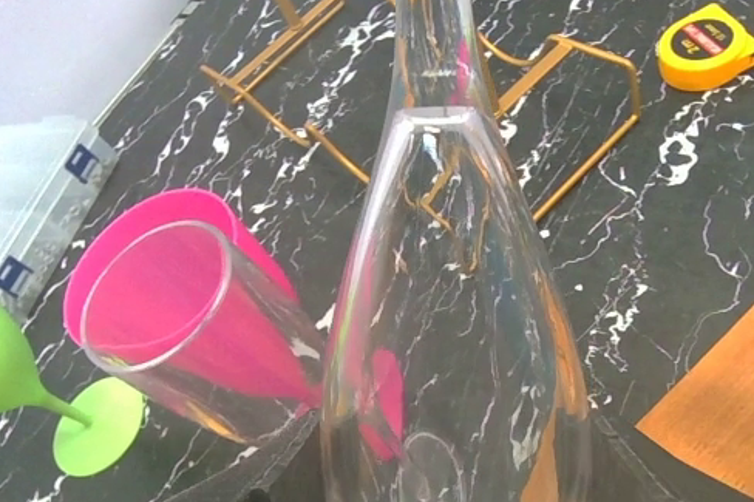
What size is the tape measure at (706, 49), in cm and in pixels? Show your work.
Physical span ≈ 6.0 cm
Edges: (661, 74), (745, 28)
Apparent span = √((745 - 661)² + (74 - 28)²) = 96 px
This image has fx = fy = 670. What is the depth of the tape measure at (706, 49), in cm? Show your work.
Depth = focal length × physical span / apparent span = 670 × 6.0 / 96 = 41.9 cm
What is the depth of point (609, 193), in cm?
43.2
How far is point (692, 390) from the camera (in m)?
0.333
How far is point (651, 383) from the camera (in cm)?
36.2
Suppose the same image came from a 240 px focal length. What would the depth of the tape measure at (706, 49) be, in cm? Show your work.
Depth = focal length × physical span / apparent span = 240 × 6.0 / 96 = 15.0 cm
